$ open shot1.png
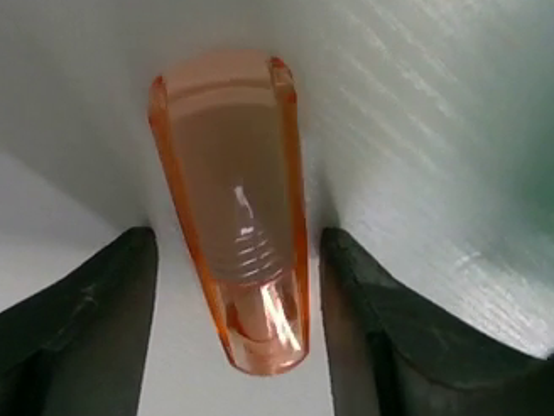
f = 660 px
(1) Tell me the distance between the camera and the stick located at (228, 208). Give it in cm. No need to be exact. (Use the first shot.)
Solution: Roughly 13 centimetres
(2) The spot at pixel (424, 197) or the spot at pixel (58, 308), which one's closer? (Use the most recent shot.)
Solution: The spot at pixel (58, 308)
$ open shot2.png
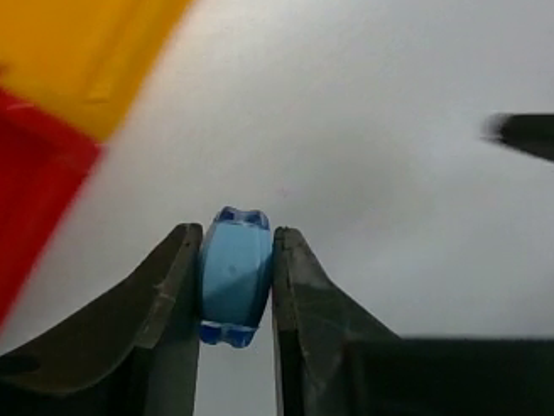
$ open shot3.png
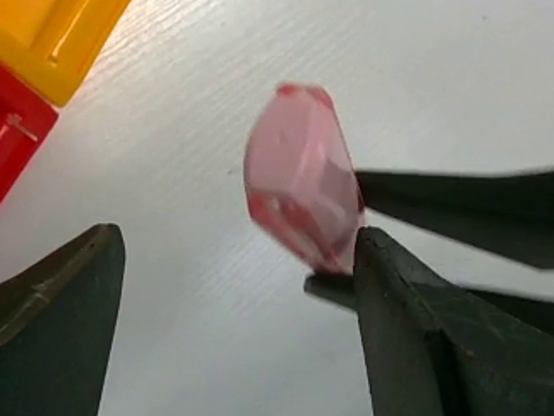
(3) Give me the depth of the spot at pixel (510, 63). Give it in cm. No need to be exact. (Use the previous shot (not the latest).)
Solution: Roughly 41 centimetres
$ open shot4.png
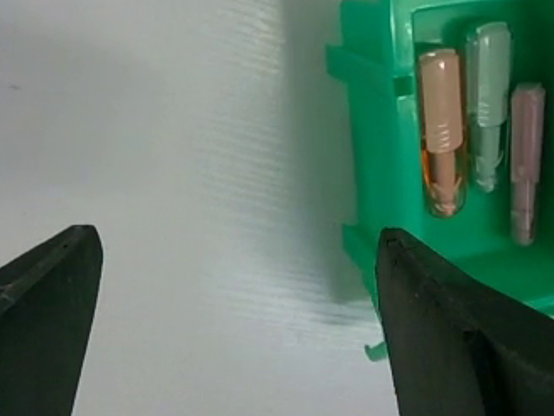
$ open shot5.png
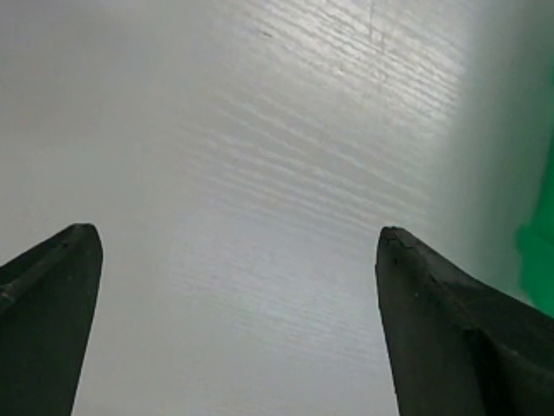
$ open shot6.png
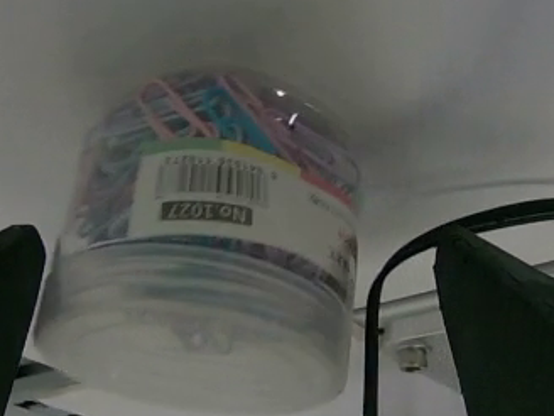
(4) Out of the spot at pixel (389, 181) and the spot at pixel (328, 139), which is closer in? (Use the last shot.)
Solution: The spot at pixel (328, 139)
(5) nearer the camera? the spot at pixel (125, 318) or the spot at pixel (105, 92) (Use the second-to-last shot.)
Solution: The spot at pixel (105, 92)
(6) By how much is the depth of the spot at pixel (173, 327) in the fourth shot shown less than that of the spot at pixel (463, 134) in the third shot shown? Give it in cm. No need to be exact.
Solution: 10 centimetres
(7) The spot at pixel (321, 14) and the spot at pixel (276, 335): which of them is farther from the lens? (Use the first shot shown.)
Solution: The spot at pixel (276, 335)
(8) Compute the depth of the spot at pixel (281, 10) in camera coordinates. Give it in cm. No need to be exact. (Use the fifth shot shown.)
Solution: Roughly 27 centimetres
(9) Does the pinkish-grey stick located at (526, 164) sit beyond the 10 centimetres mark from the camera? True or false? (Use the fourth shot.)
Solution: True
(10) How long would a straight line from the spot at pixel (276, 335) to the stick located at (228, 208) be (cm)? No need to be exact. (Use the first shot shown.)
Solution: Roughly 4 centimetres
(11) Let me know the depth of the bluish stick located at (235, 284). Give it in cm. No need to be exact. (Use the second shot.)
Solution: Roughly 13 centimetres
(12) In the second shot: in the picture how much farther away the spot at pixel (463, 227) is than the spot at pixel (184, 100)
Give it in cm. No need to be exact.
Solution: Roughly 6 centimetres
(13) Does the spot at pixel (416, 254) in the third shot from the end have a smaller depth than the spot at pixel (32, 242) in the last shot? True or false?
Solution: True
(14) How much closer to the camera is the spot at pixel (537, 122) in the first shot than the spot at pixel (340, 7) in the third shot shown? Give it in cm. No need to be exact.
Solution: 25 centimetres
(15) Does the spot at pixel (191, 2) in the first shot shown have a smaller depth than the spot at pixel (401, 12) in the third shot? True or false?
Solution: True
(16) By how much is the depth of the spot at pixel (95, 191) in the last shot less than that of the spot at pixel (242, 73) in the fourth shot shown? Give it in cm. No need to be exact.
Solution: 16 centimetres
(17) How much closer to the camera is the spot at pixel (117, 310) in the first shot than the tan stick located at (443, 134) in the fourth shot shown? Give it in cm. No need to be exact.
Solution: 19 centimetres
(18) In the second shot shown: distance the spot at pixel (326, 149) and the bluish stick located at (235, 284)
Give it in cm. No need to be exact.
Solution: Roughly 26 centimetres
